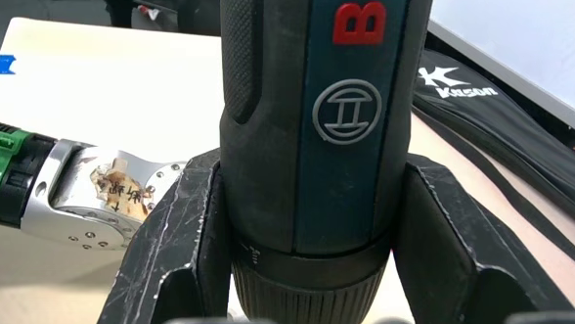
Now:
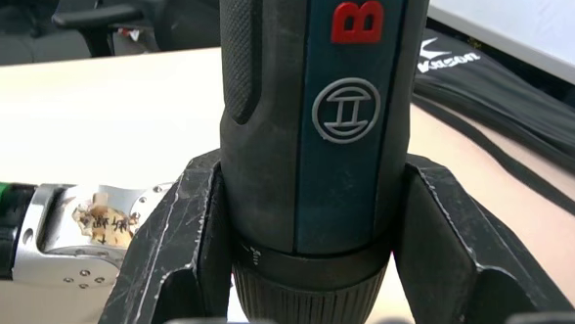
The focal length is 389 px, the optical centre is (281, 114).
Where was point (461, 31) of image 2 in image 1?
[479, 65]
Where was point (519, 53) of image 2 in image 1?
[534, 95]
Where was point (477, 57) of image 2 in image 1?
[495, 92]
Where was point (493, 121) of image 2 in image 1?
[505, 157]
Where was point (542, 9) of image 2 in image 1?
[563, 56]
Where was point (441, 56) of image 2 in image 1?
[461, 85]
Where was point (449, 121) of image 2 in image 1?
[461, 149]
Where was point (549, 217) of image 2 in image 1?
[549, 257]
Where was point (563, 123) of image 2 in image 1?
[572, 170]
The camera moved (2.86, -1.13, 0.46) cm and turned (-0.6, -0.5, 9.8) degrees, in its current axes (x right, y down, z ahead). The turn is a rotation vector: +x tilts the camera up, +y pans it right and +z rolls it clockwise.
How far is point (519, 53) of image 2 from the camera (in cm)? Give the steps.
In image 1: (534, 95)
Lens distortion: small
With the camera's turn undone = (534, 95) rotated by (0.6, 0.5, -9.8) degrees = (532, 47)
Parallax in x = 532 - 519 = 13 px
Pixels from centre = 532 - 281 = 251 px
Depth = (focal length * move right - pixels from centre * move ahead) / parallax = (389 * 2.86 - 251 * 0.46) / 13 = (1112.54 - 115.46) / 13 = 997.08 / 13 = 76.7 cm
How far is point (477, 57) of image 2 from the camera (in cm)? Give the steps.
In image 1: (495, 92)
Lens distortion: small
With the camera's turn undone = (495, 92) rotated by (0.6, 0.5, -9.8) degrees = (492, 51)
Parallax in x = 492 - 477 = 15 px
Pixels from centre = 492 - 281 = 211 px
Depth = (focal length * move right - pixels from centre * move ahead) / parallax = (389 * 2.86 - 211 * 0.46) / 15 = (1112.54 - 97.06) / 15 = 1015.48 / 15 = 67.7 cm
